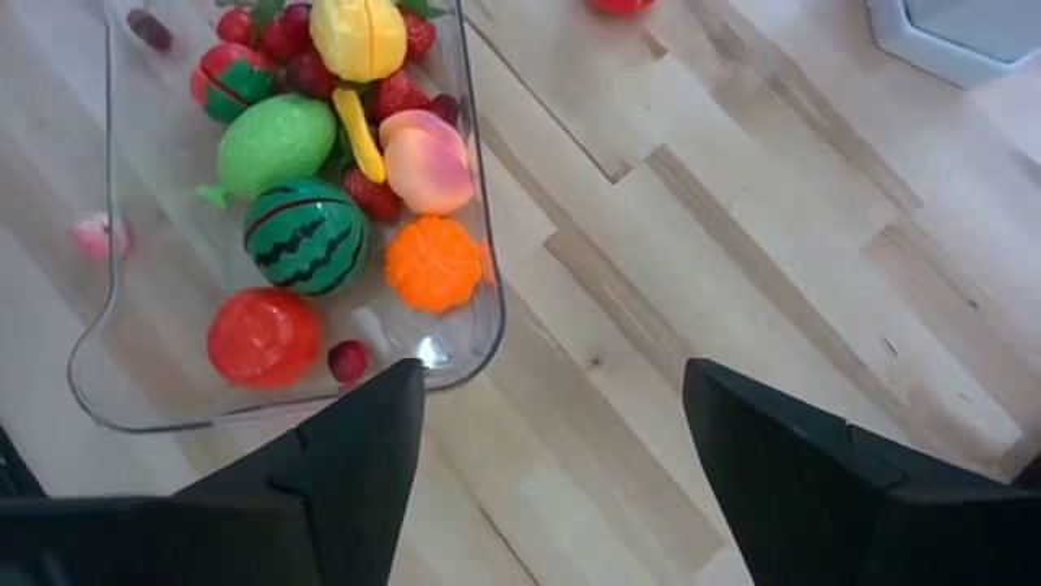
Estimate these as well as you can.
In this photo, would you say the yellow fruit near x=360, y=34 is down or up from the peach-pink fruit near x=428, y=173? up
Which way sideways should the striped green melon ball move so that it sits halfway across the photo horizontally? right
What 3D move in camera directions (left/right, up/down, forward/back) takes the orange ridged fruit near x=431, y=251 to the position of the striped green melon ball near x=309, y=233? Use centimetres. left by 5.4, up by 0.7, back by 2.5
Given a 10 cm finger opening, is the striped green melon ball narrow enough? Yes
Is the orange ridged fruit near x=431, y=251 too wide for gripper fingers that max out at 2.5 cm? Yes
Would the gripper, opening to 10 cm, be too small for the peach-pink fruit near x=428, y=173? No
With the gripper camera fixed, should the yellow fruit near x=360, y=34 be shifted right or left to centre it horizontally? right
